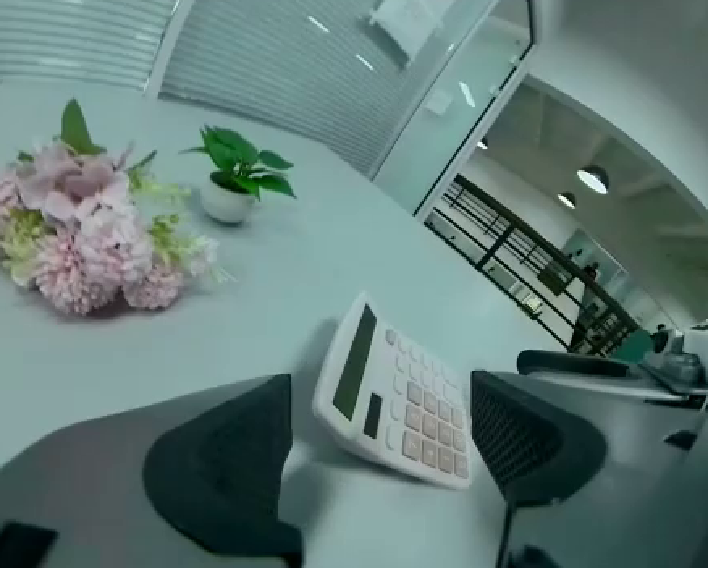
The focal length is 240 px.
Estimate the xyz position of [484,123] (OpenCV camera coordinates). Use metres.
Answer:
(1.108, -1.390, 1.671)

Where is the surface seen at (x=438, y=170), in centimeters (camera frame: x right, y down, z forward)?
(74.3, -100.7, 194.1)

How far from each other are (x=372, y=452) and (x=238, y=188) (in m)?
0.27

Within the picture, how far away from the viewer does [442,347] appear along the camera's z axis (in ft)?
0.96

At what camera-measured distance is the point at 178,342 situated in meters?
0.15

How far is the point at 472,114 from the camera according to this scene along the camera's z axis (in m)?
1.59

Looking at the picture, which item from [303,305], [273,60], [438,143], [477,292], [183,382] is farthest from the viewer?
[438,143]

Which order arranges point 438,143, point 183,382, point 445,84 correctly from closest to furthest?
point 183,382 < point 445,84 < point 438,143

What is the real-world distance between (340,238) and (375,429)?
283mm

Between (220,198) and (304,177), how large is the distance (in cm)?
31.1

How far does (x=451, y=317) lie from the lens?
35.8 centimetres

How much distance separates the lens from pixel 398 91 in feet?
3.12

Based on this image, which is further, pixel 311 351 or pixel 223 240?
pixel 223 240

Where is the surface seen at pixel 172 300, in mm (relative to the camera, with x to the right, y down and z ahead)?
(-141, 15, 171)

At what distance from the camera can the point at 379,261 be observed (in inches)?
15.02

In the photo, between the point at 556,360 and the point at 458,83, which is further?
the point at 458,83

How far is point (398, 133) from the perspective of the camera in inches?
47.06

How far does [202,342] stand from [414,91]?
1.38 meters

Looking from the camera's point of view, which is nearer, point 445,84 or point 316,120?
point 316,120

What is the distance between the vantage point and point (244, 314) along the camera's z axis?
7.81 inches

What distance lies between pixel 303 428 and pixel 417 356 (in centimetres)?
12.0

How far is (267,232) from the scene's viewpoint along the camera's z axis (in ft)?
0.97

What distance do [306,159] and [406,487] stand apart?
0.70 m
